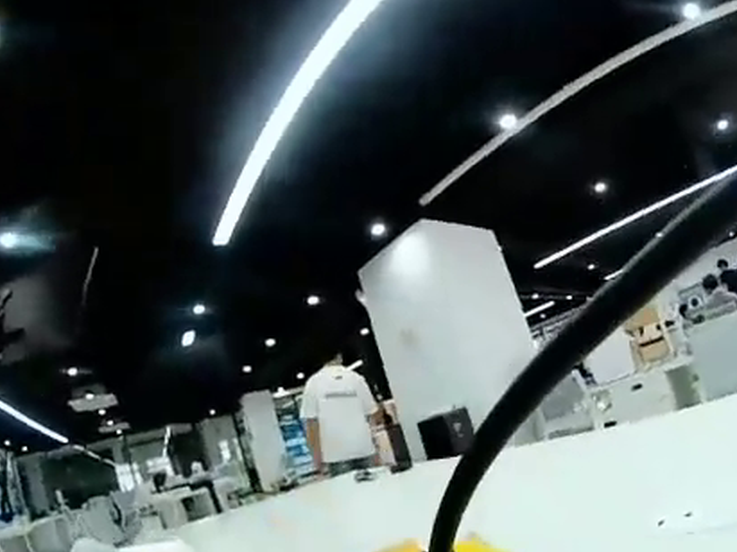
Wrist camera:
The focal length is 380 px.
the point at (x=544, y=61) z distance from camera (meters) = 2.20
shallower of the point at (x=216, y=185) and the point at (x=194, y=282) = point at (x=216, y=185)
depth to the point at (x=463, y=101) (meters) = 2.56
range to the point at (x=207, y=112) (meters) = 2.12
